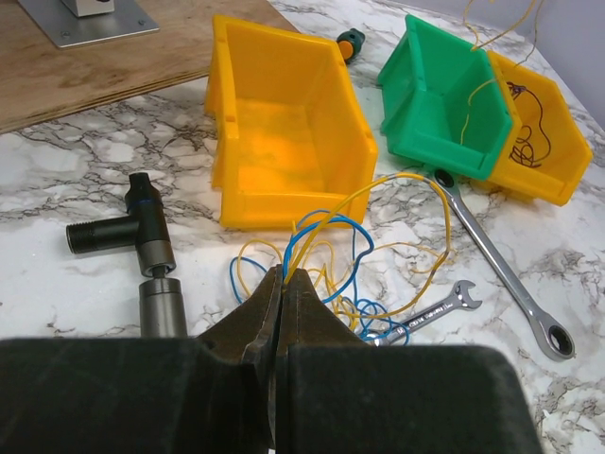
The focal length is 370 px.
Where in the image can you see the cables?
(356, 269)

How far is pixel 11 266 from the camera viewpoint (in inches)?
9.24

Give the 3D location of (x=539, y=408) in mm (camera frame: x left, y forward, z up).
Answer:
(-205, 321, -155)

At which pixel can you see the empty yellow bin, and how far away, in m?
(284, 123), 0.385 m

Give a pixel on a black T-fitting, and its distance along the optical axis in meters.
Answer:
(132, 232), 0.255 meters

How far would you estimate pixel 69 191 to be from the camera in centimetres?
27.2

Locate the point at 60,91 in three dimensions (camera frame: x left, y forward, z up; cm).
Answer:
(20.0, 29.8, 11.4)

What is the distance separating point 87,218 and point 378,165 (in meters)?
0.284

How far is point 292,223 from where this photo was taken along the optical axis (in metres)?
0.294

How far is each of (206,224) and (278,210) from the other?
0.201 feet

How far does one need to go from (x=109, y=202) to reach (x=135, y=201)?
1.26 inches

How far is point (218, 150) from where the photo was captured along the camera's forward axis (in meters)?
0.279

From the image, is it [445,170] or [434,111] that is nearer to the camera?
[445,170]

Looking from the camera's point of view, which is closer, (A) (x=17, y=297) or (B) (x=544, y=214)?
(A) (x=17, y=297)

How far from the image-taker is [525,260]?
0.414m

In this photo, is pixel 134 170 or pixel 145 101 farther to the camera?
pixel 145 101

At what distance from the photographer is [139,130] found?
1.052ft

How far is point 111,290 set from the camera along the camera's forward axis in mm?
248

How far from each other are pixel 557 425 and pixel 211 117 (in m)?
0.418

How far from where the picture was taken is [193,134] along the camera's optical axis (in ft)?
1.115
